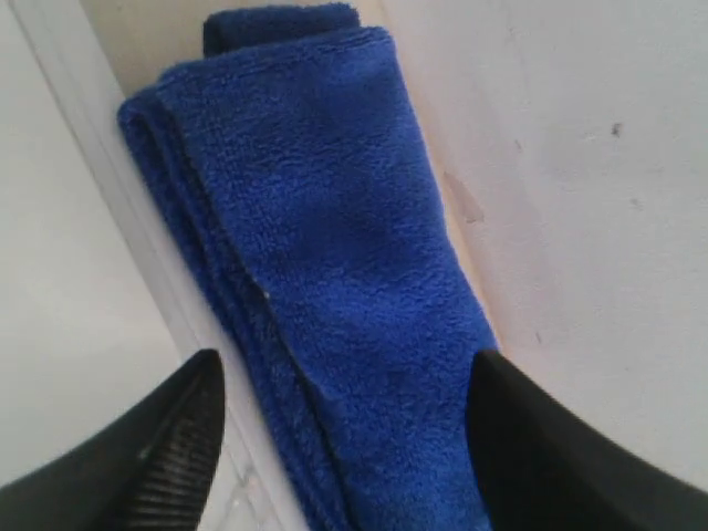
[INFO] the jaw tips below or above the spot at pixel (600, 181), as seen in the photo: below
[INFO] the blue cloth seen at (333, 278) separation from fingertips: 3 cm
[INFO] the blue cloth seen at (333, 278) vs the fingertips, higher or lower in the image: higher
